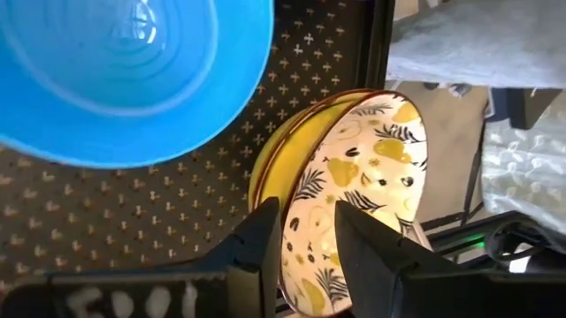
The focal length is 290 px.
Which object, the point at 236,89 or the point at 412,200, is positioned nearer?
the point at 236,89

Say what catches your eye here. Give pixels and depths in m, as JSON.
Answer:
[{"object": "cream patterned bowl", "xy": [363, 185], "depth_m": 0.187}, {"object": "black perforated tray", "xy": [133, 212], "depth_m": 0.164}]

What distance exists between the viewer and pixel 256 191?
0.137 meters

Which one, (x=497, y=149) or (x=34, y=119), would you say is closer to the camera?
(x=34, y=119)

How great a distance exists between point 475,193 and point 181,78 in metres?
2.287

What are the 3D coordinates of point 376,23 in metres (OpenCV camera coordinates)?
(0.065, -0.099, 0.203)

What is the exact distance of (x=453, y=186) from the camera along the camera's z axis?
71.84 inches

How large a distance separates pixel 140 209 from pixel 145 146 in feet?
0.201

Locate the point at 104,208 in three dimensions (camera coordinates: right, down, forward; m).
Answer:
(-0.099, 0.025, 0.156)

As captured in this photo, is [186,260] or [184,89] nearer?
[184,89]

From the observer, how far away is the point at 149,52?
0.143m

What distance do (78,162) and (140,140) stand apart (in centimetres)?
2.8

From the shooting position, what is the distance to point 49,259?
14.9 centimetres

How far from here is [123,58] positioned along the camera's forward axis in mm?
139

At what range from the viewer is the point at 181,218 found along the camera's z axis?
17.8 cm

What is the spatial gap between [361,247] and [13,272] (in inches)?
6.85

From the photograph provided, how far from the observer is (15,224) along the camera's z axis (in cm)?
13.9

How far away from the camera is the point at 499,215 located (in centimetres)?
35.9
